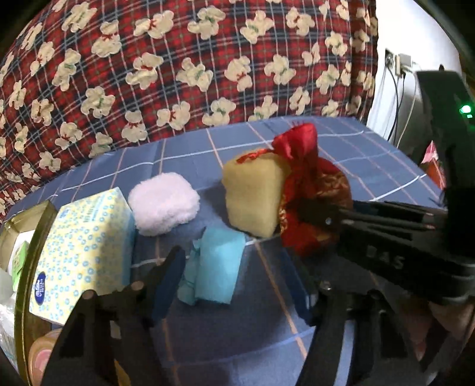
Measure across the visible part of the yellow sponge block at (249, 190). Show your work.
Physical size ~ 5.0 cm
Endpoints: (224, 185), (281, 198)
Size in pixels = sqrt((281 - 224)**2 + (198 - 185)**2) = 58 px
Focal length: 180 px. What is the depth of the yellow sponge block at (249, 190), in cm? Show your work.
Distance from the camera = focal length * physical size / size in pixels = 180 * 5.0 / 58 = 15.5 cm
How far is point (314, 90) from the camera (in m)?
0.357
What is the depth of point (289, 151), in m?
0.123
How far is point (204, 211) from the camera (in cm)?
19.1
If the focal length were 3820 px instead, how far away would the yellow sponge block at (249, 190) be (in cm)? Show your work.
Distance from the camera = focal length * physical size / size in pixels = 3820 * 5.0 / 58 = 329.3 cm
